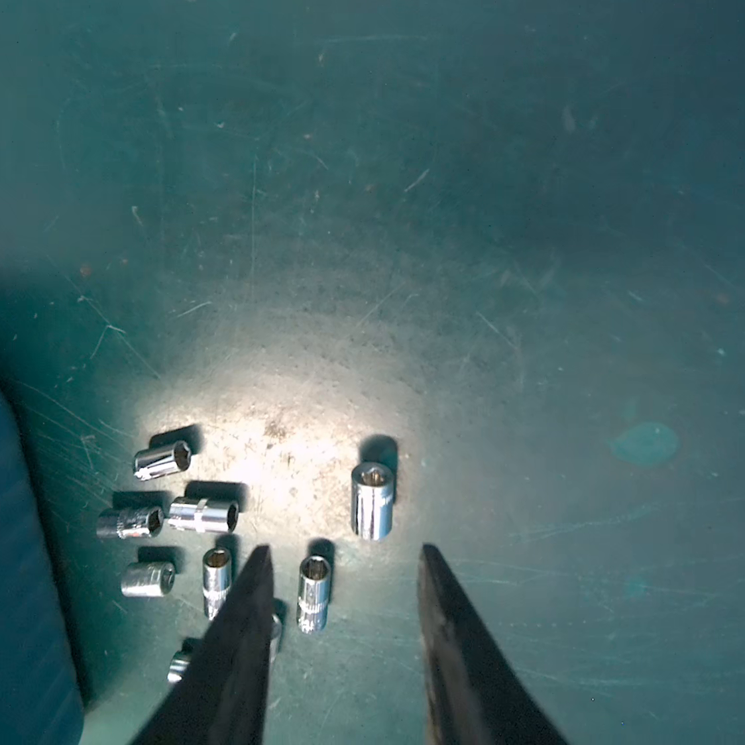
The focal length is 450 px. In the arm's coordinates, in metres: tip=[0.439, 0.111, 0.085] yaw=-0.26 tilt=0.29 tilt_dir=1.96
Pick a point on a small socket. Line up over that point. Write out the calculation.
Small socket: at (315, 569)
Spot straight below the gripper: (371, 430)
Error right in the image ≈ -0.022 m
Error up in the image ≈ -0.061 m
Image right, in the arm's axes = (cos(yaw), sin(yaw)) = (cos(-0.26), sin(-0.26)) = (0.966, -0.257)
Image up, in the arm's axes = (-sin(yaw), cos(yaw)) = (0.257, 0.966)
Move = error right × image right + error up × image up = -0.022 × (0.966, -0.257) + (-0.061) × (0.257, 0.966) = (-0.037, -0.053) m
Target = tip + move = (0.439, 0.111) + (-0.037, -0.053) = (0.402, 0.058) m
Length of the move = √((-0.037)² + (-0.053)²) = 0.065 m
Lined up before moving (within 0.02 m)? 0.065 ≥ 0.02, so no
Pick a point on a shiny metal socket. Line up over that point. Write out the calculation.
Shiny metal socket: at (372, 475)
Spot straight below the gripper: (371, 430)
Error right in the image ≈ 0.001 m
Error up in the image ≈ -0.015 m
Image right, in the arm's axes = (cos(yaw), sin(yaw)) = (cos(-0.26), sin(-0.26)) = (0.966, -0.257)
Image up, in the arm's axes = (-sin(yaw), cos(yaw)) = (0.257, 0.966)
Move = error right × image right + error up × image up = 0.001 × (0.966, -0.257) + (-0.015) × (0.257, 0.966) = (-0.003, -0.015) m
Target = tip + move = (0.439, 0.111) + (-0.003, -0.015) = (0.436, 0.096) m
Length of the move = √((-0.003)² + (-0.015)²) = 0.015 m
Lined up before moving (within 0.02 m)? 0.015 < 0.02, so yes
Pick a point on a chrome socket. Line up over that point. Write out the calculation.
Chrome socket: at (191, 514)
Spot straight below the gripper: (371, 430)
Error right in the image ≈ -0.071 m
Error up in the image ≈ -0.036 m
Image right, in the arm's axes = (cos(yaw), sin(yaw)) = (cos(-0.26), sin(-0.26)) = (0.966, -0.257)
Image up, in the arm's axes = (-sin(yaw), cos(yaw)) = (0.257, 0.966)
Move = error right × image right + error up × image up = -0.071 × (0.966, -0.257) + (-0.036) × (0.257, 0.966) = (-0.078, -0.017) m
Target = tip + move = (0.439, 0.111) + (-0.078, -0.017) = (0.361, 0.094) m
Length of the move = √((-0.078)² + (-0.017)²) = 0.080 m
Lined up before moving (within 0.02 m)? 0.080 ≥ 0.02, so no
